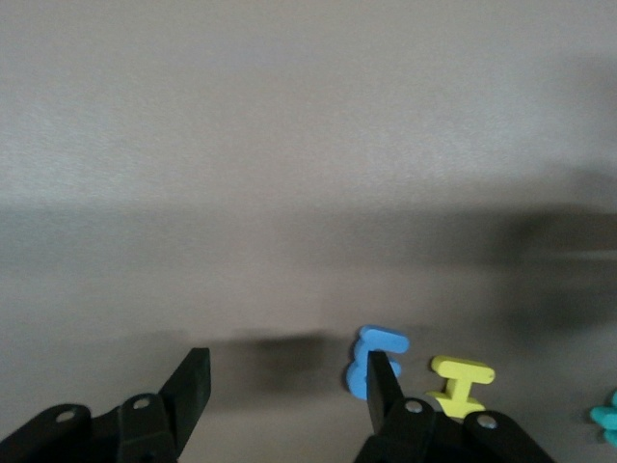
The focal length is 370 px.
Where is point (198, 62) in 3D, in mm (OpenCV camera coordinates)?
(-52, -80, 170)

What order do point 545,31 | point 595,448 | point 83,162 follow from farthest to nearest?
1. point 595,448
2. point 545,31
3. point 83,162

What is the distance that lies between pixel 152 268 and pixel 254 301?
0.167 ft

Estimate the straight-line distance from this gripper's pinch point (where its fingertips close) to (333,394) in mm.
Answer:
42

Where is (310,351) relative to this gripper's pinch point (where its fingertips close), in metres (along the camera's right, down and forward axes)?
(0.010, -0.003, 0.026)

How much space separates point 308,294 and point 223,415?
7.5 cm

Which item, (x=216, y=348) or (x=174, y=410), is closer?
(x=174, y=410)

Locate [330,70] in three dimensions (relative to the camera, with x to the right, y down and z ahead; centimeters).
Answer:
(0.9, -7.9, 17.8)

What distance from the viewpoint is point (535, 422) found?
211 mm

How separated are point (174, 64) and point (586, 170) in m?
0.217

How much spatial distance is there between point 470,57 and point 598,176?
0.096 metres

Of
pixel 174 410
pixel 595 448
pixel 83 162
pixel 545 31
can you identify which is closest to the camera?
pixel 174 410

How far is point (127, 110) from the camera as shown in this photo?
0.169 m

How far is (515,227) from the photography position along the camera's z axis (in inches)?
7.76

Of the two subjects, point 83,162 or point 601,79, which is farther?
point 601,79

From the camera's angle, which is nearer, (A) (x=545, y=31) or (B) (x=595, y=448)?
(A) (x=545, y=31)

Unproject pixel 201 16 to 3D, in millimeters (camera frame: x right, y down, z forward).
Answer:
(-50, -100, 169)

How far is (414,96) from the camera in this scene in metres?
0.184

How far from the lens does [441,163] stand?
18.9cm

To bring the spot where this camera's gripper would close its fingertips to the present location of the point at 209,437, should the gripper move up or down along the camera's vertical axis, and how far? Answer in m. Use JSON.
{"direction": "down", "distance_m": 0.040}

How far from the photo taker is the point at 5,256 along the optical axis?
16.8cm

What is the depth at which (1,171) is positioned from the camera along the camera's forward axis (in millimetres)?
165

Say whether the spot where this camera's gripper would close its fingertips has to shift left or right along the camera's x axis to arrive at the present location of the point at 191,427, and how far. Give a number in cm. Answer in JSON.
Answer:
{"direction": "left", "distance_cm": 3.3}

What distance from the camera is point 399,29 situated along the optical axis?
180 mm

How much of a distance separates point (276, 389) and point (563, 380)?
162 millimetres

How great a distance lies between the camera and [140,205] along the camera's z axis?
0.173 meters
